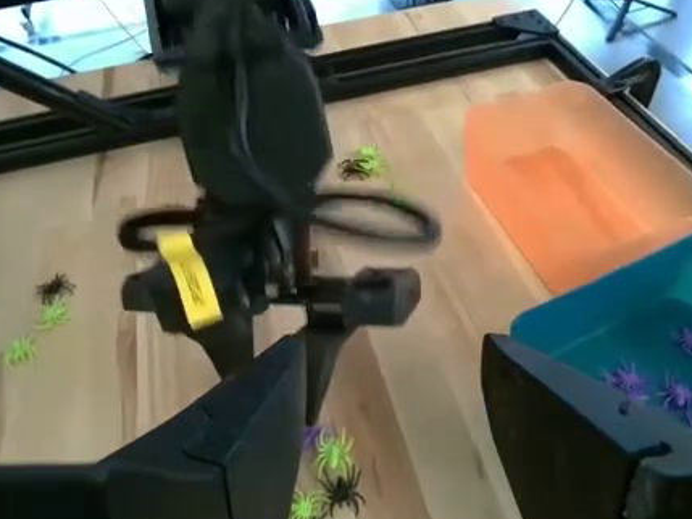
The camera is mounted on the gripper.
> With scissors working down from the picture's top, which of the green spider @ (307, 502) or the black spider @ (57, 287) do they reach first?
the black spider
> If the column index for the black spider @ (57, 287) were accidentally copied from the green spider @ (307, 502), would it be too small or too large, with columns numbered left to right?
too large
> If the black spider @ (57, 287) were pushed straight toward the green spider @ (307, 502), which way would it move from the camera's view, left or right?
right
